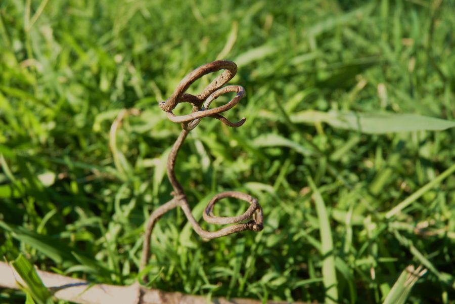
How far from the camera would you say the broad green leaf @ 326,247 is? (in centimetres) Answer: 26.8
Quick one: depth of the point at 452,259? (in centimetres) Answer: 28.9
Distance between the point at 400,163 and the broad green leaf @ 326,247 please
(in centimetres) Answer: 9.0
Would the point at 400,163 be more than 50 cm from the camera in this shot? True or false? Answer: False.
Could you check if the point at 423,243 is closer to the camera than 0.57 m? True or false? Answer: True.
